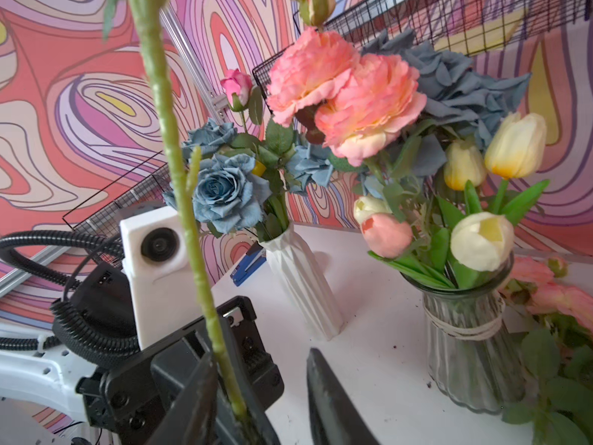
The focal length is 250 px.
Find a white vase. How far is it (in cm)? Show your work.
Location: (290, 257)
Endpoints: (288, 295), (323, 274)
Size in the image = sqrt((323 - 288)^2 + (295 - 274)^2) = 41 px
Real size ≈ 7.4 cm
Distance from the camera = focal length * real size / size in the image = 250 * 7.4 / 41 = 45.1 cm
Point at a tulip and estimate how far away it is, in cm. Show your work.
Location: (483, 235)
Endpoints: (474, 269), (489, 212)
Size in the image = sqrt((489 - 474)^2 + (269 - 212)^2) = 59 px
Real size ≈ 3.7 cm
Distance from the camera = focal length * real size / size in the image = 250 * 3.7 / 59 = 15.7 cm
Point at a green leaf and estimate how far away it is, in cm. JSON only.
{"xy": [541, 351], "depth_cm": 30.0}
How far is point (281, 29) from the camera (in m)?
0.565
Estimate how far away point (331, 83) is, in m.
0.187
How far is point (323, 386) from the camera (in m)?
0.074
